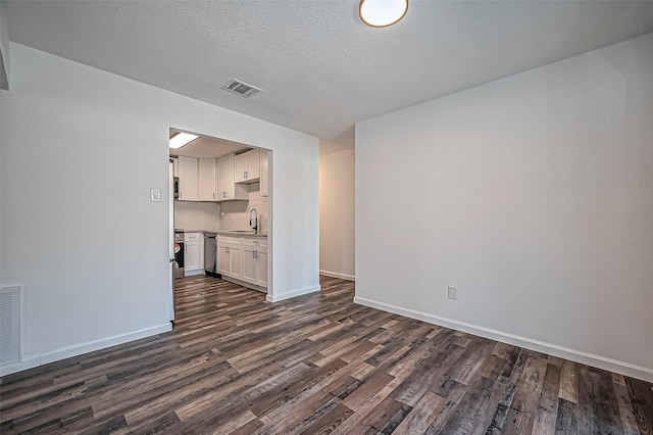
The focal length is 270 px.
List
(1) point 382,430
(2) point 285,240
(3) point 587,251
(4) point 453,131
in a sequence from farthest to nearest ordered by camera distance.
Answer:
(2) point 285,240
(4) point 453,131
(3) point 587,251
(1) point 382,430

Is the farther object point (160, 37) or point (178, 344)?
point (178, 344)

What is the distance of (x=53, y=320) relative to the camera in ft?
7.50

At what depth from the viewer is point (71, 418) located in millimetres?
1644

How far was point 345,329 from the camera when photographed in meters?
2.96

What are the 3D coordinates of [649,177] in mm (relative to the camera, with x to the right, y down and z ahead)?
(2435, -304, 2053)

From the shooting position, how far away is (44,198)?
227 cm

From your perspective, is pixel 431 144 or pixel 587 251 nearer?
pixel 587 251

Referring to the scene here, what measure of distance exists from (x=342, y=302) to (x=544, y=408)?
97.6 inches

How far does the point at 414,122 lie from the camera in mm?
3316

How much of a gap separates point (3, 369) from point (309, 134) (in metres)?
4.10

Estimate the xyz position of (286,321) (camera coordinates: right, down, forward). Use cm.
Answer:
(-47, 122, 320)

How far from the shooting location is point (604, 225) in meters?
2.21

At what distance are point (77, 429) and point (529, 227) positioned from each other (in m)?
3.64

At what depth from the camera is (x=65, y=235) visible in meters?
2.36

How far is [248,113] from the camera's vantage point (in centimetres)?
354

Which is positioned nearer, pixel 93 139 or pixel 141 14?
pixel 141 14

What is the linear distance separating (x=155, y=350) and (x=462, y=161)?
357cm

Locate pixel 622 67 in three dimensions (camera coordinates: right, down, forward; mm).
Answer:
(2331, -1175, 2141)

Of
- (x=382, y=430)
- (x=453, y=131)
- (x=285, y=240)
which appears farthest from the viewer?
(x=285, y=240)

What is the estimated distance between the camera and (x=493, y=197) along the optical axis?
2752mm

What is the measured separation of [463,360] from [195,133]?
356 cm

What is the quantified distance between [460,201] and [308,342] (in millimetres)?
2167
